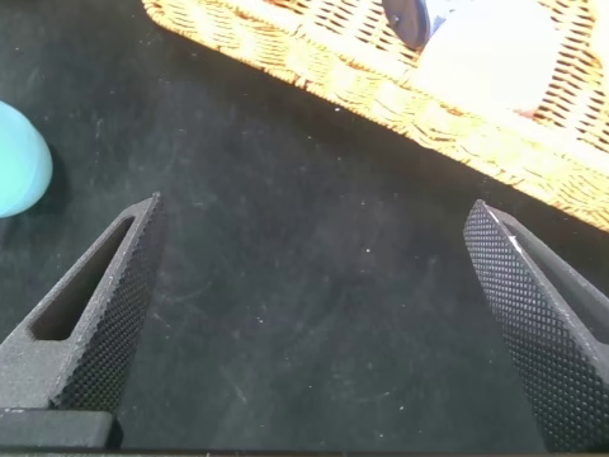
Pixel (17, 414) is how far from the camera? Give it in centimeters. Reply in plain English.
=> The camera is 6.1 centimeters from pixel (17, 414).
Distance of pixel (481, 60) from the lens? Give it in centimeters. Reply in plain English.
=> That's 21.0 centimeters.
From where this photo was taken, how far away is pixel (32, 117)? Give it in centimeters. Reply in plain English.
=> Looks like 26.9 centimeters.
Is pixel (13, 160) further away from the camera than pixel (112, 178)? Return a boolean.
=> False
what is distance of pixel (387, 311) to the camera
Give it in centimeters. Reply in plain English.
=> Close to 24.4 centimeters.
